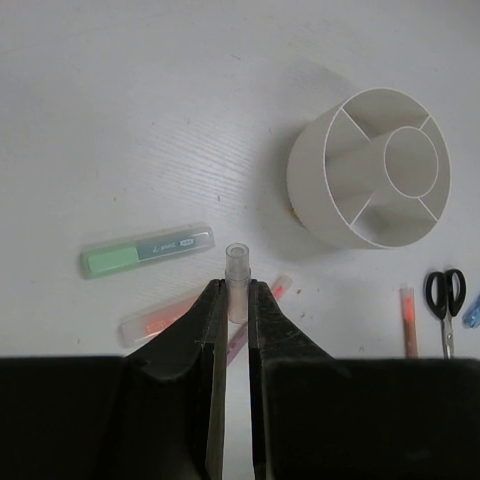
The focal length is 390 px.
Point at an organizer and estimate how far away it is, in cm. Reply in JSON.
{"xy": [368, 167], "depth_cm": 33.9}
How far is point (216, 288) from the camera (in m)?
0.132
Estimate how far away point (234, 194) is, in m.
0.394
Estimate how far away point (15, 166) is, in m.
0.321
